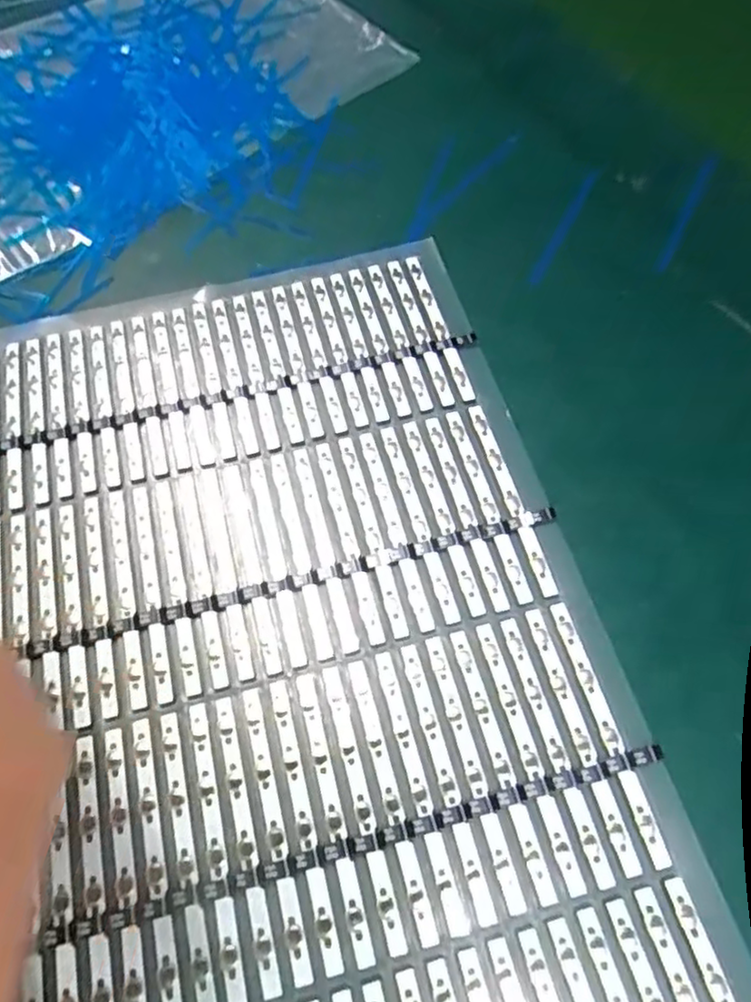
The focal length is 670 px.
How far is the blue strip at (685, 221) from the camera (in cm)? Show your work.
Edge pixels: (714, 155), (658, 273)
True size ≈ 4.4 cm
Size in the image = √((714 - 658)² + (273 - 155)²) = 131 px
Depth = focal length · true size / size in the image = 670 · 4.4 / 131 = 22.5 cm
